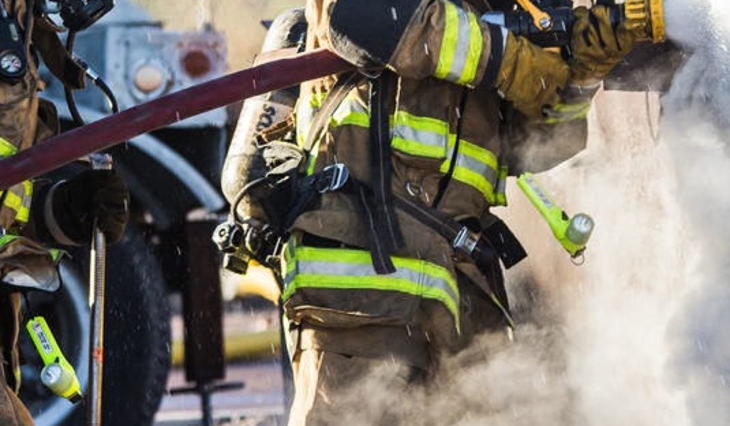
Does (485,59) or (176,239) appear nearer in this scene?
(485,59)

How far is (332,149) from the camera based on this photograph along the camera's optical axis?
7.36m

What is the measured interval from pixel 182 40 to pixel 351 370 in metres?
5.24

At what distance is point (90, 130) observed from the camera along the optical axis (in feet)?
23.1

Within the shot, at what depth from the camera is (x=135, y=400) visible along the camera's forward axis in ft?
38.6

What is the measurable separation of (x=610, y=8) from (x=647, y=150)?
116cm

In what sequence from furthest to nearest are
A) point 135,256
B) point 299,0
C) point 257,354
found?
point 257,354
point 299,0
point 135,256

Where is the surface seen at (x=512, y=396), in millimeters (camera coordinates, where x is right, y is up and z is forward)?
(389, -484, 8290)

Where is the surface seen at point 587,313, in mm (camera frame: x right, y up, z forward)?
(613, -276, 8652)

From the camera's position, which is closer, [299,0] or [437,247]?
[437,247]

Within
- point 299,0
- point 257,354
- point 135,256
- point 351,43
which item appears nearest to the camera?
point 351,43

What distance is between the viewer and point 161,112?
7137 millimetres

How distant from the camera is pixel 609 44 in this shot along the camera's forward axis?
23.4ft

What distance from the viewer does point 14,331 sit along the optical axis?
7416mm

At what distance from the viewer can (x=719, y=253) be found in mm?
7854

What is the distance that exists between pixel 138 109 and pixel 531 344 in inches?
75.4

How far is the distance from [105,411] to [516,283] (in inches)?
119

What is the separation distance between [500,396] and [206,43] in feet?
14.5

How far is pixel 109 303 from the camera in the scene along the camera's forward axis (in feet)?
38.6

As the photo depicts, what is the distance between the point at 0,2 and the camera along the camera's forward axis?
6.96m

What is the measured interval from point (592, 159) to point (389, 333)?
166 cm

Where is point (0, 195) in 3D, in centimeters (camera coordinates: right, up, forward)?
(-82, 4, 706)
